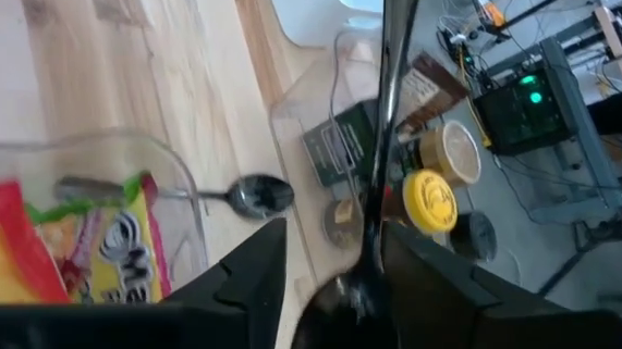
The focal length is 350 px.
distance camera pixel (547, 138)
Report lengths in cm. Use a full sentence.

Measured from the camera, pixel (547, 138) is 238 centimeters away.

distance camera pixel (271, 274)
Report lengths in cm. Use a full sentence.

Measured from the camera, pixel (271, 274) is 8 centimeters away.

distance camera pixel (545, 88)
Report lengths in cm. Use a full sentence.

Measured from the camera, pixel (545, 88) is 234 centimeters away.

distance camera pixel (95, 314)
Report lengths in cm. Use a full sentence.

Measured from the camera, pixel (95, 314) is 3 centimeters away.

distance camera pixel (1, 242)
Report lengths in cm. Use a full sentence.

Measured from the camera, pixel (1, 242) is 9 centimeters away.

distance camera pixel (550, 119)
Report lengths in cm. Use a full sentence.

Measured from the camera, pixel (550, 119) is 234 centimeters away.

